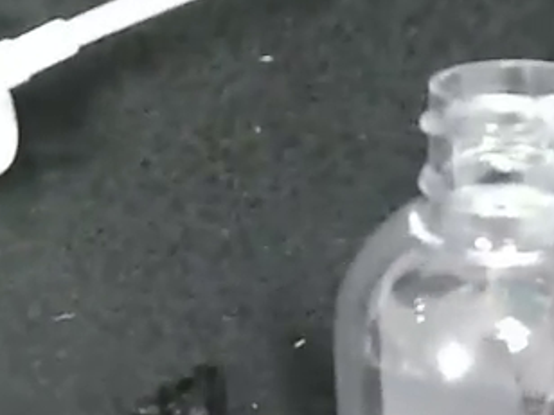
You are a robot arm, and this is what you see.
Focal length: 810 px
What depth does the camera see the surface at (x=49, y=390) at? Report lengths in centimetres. 14.0 cm
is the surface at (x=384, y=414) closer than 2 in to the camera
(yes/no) no
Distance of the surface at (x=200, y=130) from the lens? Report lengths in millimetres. 120 mm
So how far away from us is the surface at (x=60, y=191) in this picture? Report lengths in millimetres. 126 mm
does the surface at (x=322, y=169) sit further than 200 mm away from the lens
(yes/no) no
